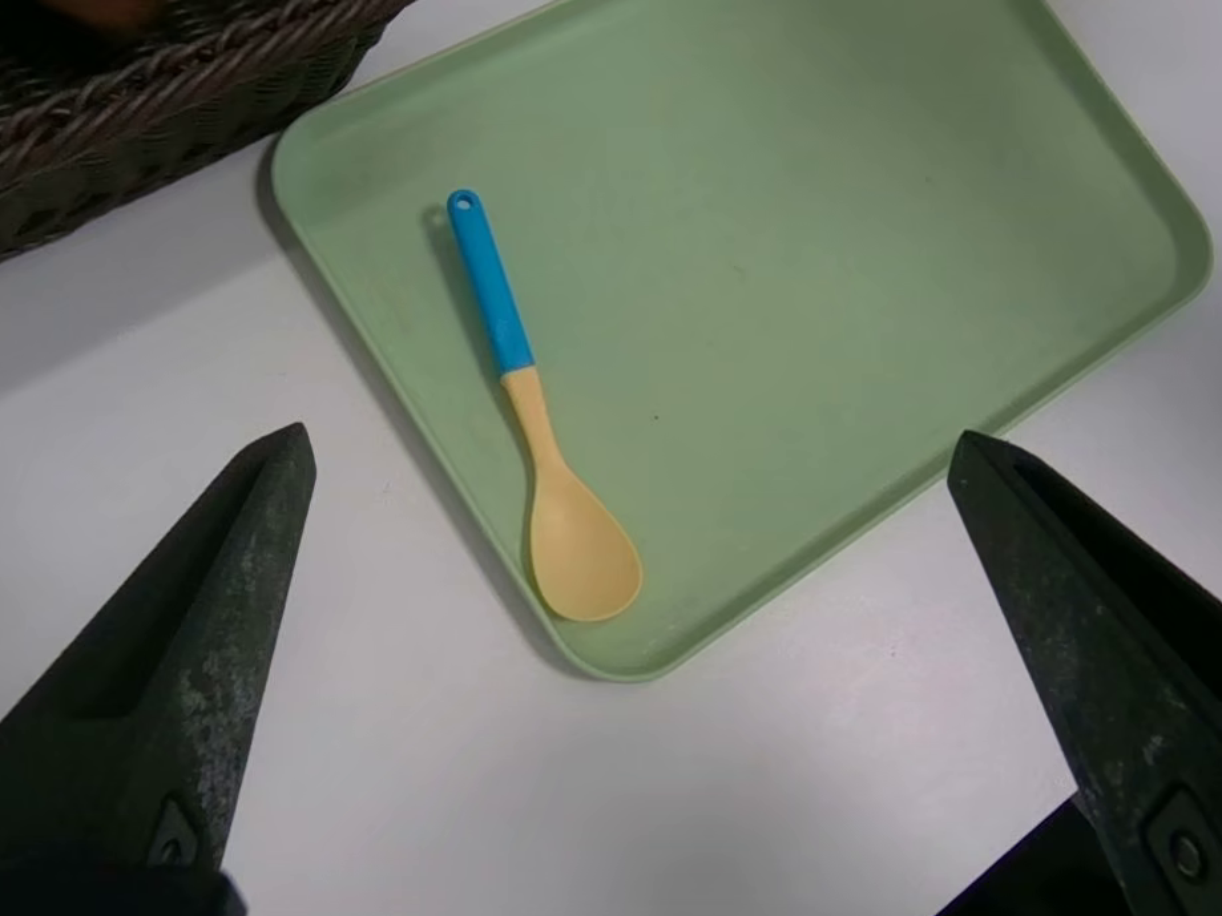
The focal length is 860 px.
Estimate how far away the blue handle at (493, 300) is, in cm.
35.9
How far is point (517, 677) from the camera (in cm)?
33.0
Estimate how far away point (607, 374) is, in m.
0.357
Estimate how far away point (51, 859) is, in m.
0.062
